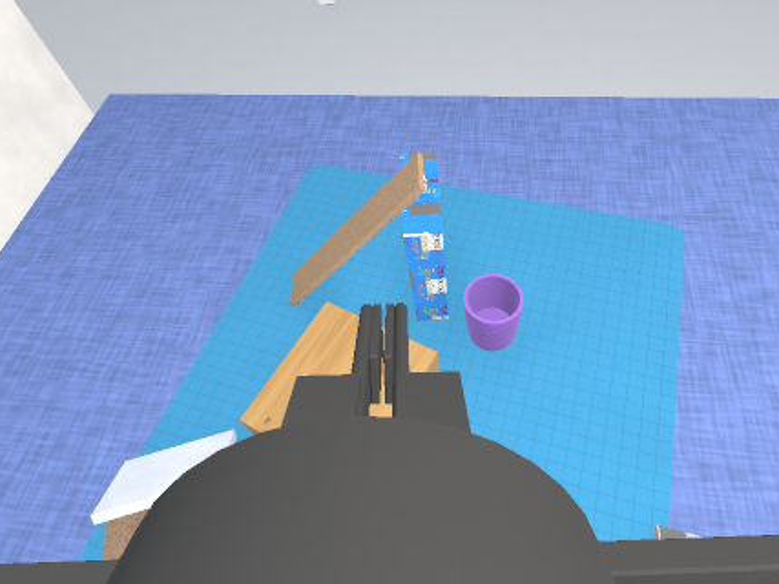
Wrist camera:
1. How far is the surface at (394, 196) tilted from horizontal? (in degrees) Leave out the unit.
46
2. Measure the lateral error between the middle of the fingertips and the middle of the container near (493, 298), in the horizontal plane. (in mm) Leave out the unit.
184
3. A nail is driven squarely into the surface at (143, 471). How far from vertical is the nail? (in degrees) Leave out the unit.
39
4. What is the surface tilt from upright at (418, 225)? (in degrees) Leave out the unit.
89
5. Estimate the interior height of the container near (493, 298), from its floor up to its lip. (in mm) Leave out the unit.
49
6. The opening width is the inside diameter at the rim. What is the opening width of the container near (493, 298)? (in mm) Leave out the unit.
46
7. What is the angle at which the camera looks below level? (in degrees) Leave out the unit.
56
